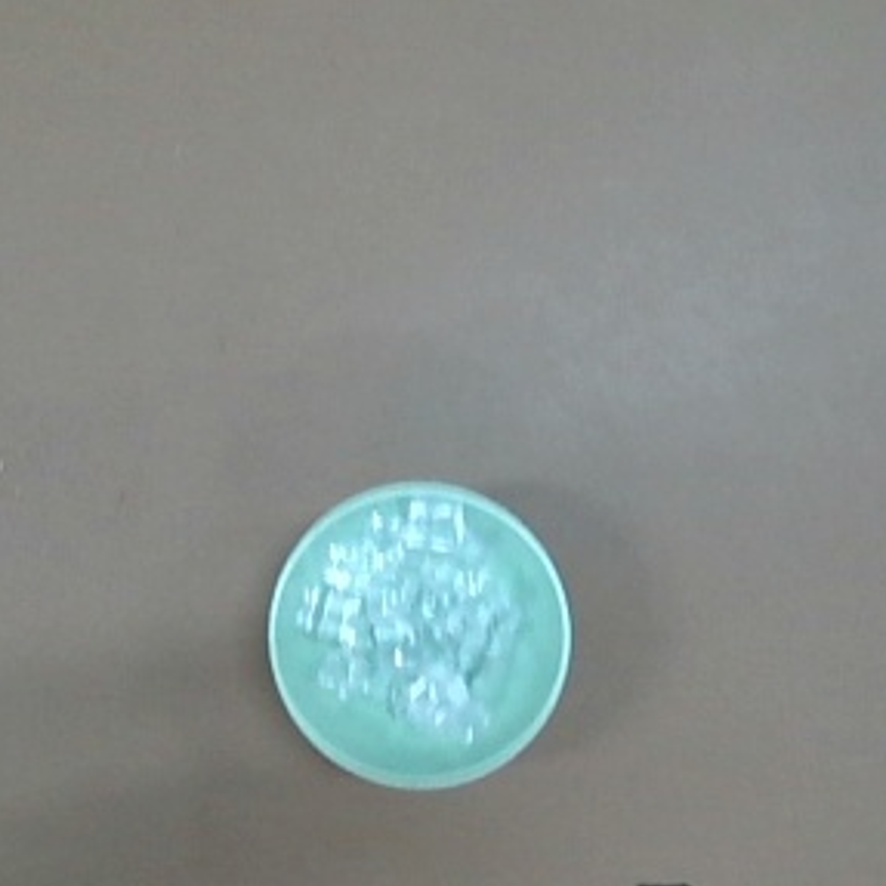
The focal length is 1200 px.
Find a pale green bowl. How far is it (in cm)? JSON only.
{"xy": [350, 730], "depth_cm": 55.3}
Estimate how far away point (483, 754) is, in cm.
54.1
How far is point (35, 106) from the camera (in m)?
0.585
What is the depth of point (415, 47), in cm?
57.6
